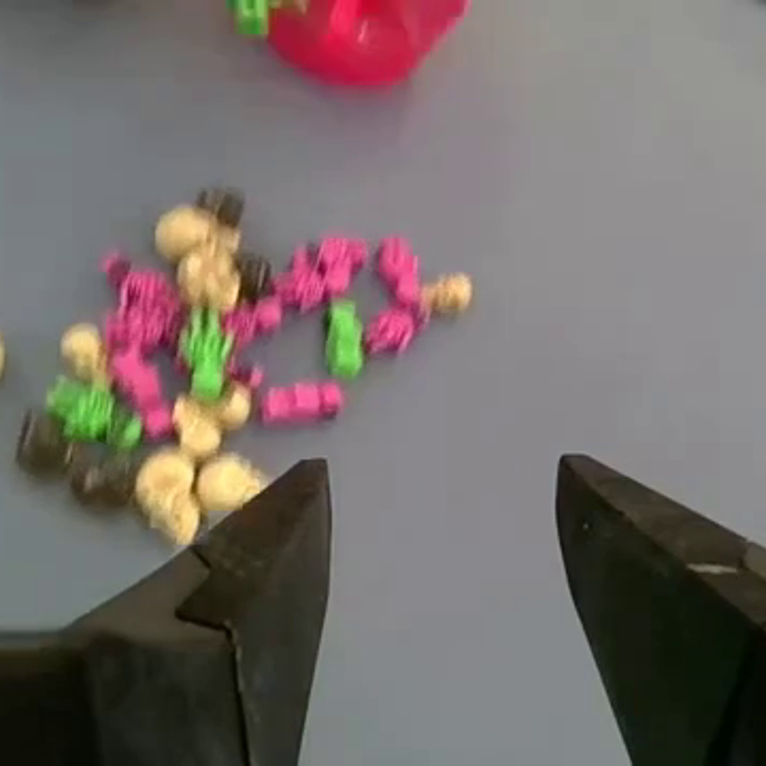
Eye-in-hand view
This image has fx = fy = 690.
Is the pink bowl at (362, 32) sitting left or right of the fingertips?
left
Tool tip moves 40 cm along its heading. Still short of the pink bowl at (362, 32) afterwards?
no
What up/down adjustment of the end effector, in its own frame, centers it on the pink bowl at (362, 32)?
up: 9.8 cm
